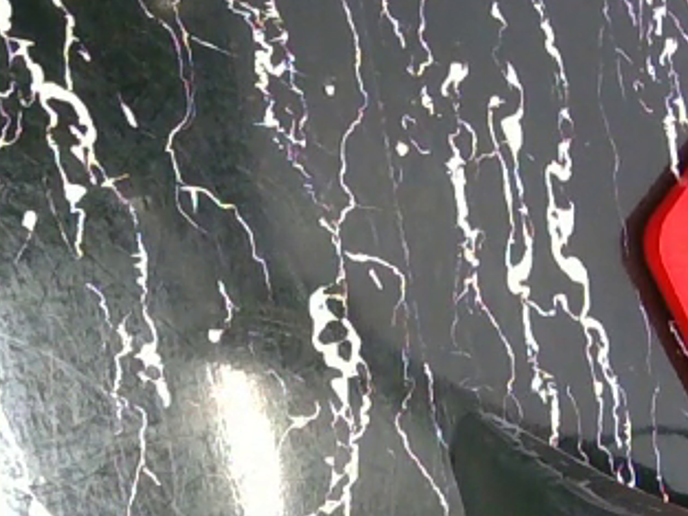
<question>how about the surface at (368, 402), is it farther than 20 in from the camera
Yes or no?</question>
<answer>No</answer>
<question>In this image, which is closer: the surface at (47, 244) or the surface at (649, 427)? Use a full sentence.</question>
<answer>In the depth comparison of the surface at (47, 244) and the surface at (649, 427), the closer one is the surface at (47, 244).</answer>
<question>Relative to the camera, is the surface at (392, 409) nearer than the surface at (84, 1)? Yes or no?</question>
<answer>No</answer>
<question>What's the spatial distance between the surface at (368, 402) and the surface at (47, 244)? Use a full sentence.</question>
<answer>The surface at (368, 402) and the surface at (47, 244) sit about 6.7 in from each other.</answer>
